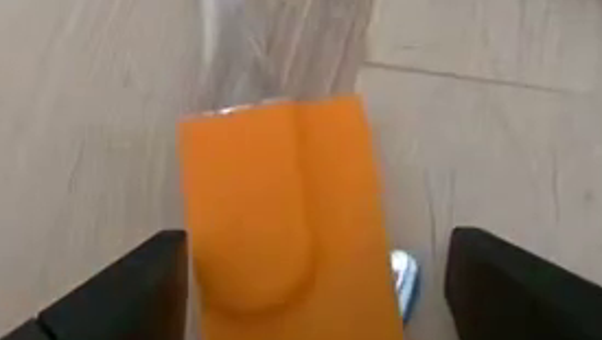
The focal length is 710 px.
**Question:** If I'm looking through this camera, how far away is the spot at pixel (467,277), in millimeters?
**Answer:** approx. 101 mm

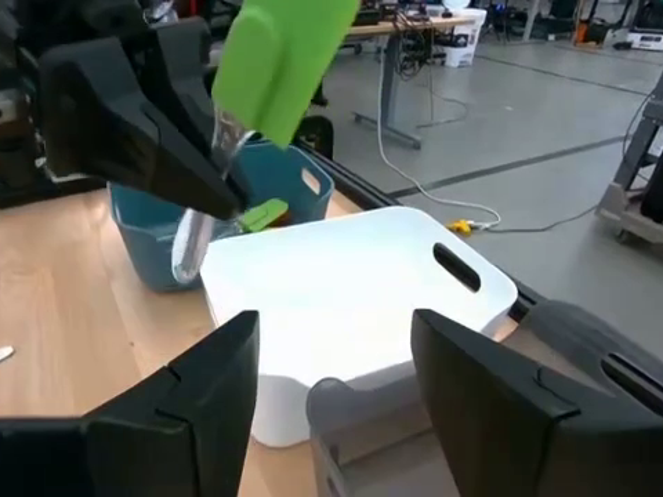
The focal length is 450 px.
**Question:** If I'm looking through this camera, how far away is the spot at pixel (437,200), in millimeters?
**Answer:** approx. 2387 mm

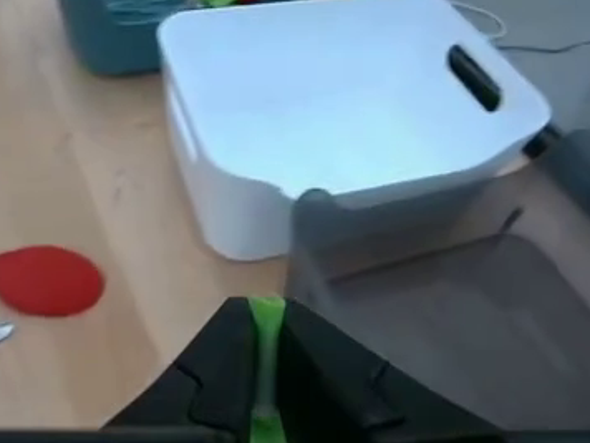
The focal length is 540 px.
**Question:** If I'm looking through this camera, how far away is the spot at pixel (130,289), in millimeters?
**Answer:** approx. 286 mm

